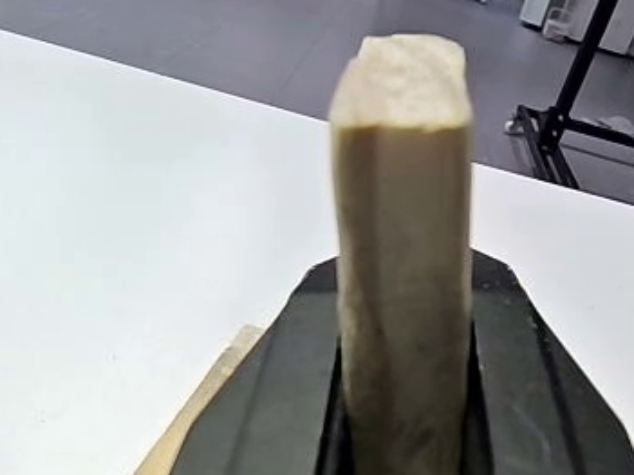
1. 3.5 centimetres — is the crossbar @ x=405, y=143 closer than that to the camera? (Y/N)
N.
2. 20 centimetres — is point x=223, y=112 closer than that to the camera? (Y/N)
N.
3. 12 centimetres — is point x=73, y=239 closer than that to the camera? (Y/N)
N.
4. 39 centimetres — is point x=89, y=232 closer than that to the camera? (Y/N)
Y.
